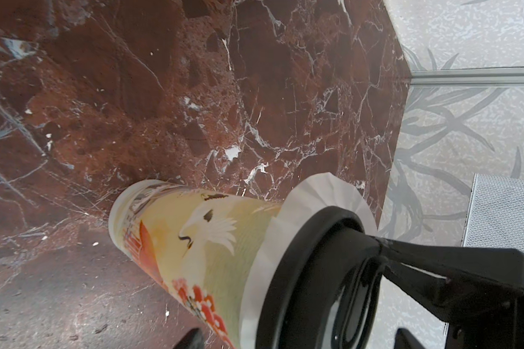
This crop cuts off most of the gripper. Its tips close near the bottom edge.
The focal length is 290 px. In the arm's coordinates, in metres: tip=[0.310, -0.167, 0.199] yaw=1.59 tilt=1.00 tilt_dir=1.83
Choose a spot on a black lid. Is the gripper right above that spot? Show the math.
Black lid: pixel (290, 300)
Going straight down, the gripper lands at: (72, 217)
Error right in the image ~ 0.014 m
Error up in the image ~ 0.000 m
Image right, in the arm's axes = (cos(yaw), sin(yaw)) = (cos(1.59), sin(1.59)) = (-0.019, 1.000)
Image up, in the arm's axes = (-sin(yaw), cos(yaw)) = (-1.000, -0.019)
Move = error right * image right + error up * image up = 0.014 * (-0.019, 1.000) + 0.000 * (-1.000, -0.019) = (0.000, 0.014) m
Target = tip + move = (0.310, -0.167) + (0.000, 0.014) = (0.310, -0.153) m
Distance to move = sqrt(0.000**2 + 0.014**2) = 0.014 m
Lined up (within 0.02 m)? 0.014 < 0.02, so yes
